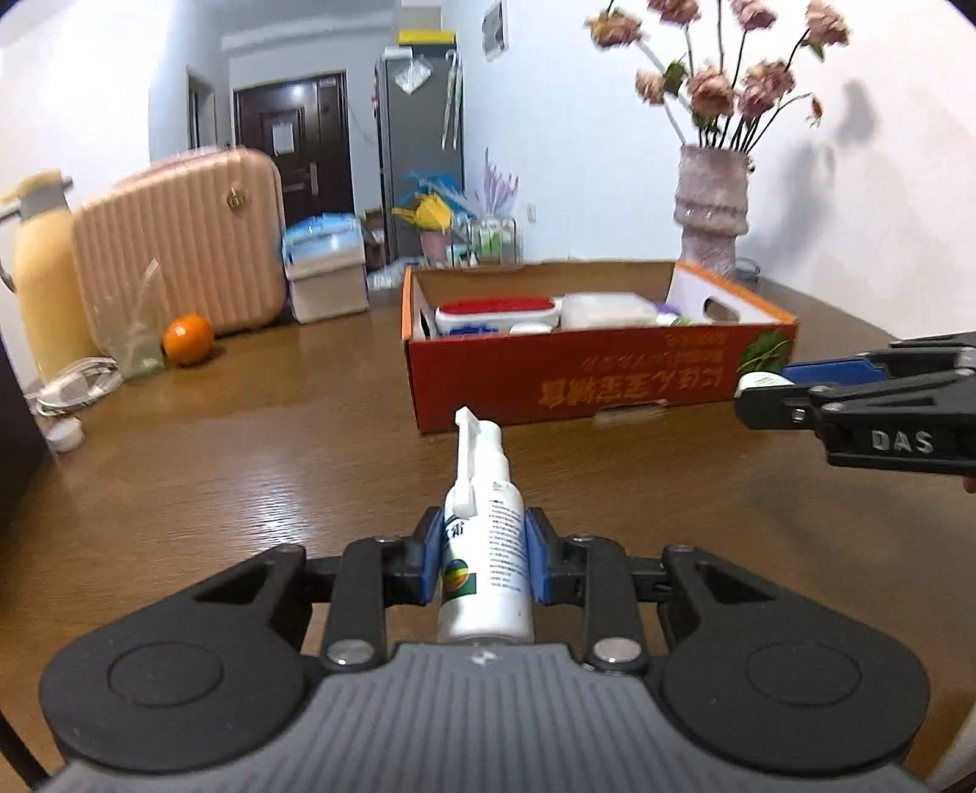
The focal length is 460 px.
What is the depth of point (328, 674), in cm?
5.4
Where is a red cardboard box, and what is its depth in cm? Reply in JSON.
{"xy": [581, 373], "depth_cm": 30.5}
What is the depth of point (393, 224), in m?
2.945
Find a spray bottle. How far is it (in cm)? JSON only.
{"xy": [486, 604], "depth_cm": 10.9}
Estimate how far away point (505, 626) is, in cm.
10.3
